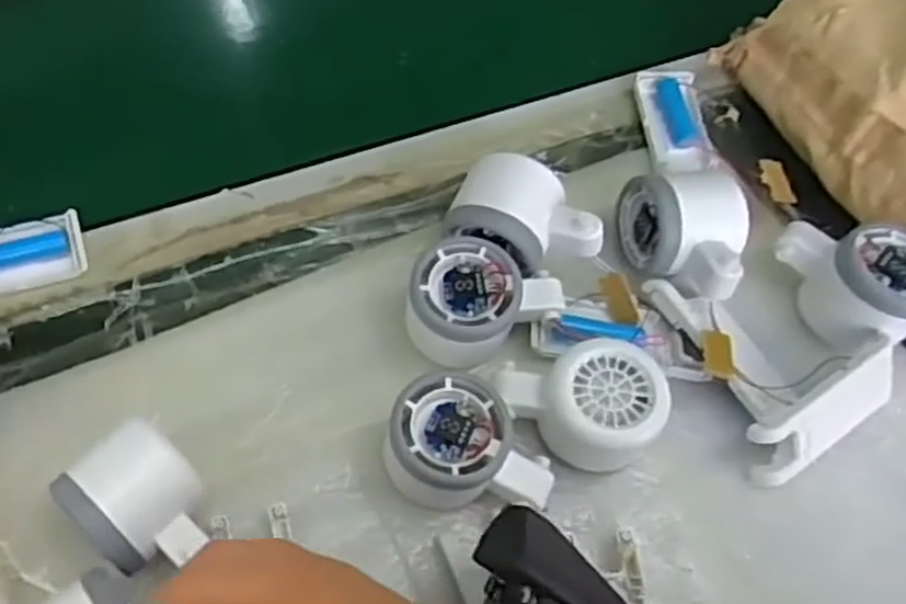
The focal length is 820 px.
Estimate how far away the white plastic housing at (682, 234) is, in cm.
47.0
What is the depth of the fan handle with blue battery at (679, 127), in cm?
53.9
